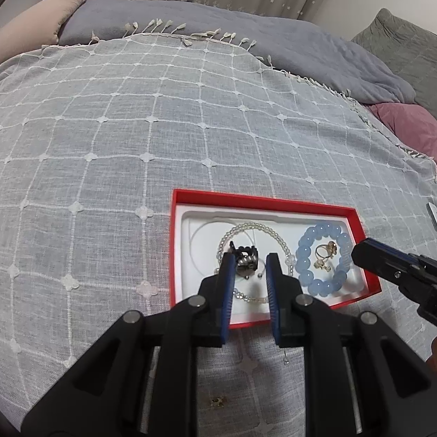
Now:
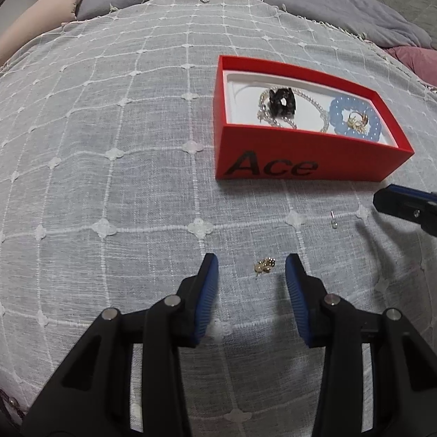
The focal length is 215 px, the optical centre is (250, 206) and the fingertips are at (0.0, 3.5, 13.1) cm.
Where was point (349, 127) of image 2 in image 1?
[316, 267]
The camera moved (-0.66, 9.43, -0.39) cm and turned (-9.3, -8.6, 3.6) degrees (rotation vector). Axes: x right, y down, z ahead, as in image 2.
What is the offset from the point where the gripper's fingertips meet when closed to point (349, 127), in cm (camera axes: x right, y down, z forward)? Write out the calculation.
Match in image 1: (316, 267)
Lens distortion: too large to triangulate
Depth by eye ≈ 17.0 cm
Right of the camera ≈ 9.0 cm
Down from the camera ≈ -7.2 cm
Offset = (right, down, depth) - fingertips = (9.0, -7.2, 17.0) - (0.0, 3.5, 13.1) = (9.0, -10.7, 3.9) cm
Is that point where the fingertips would close? no
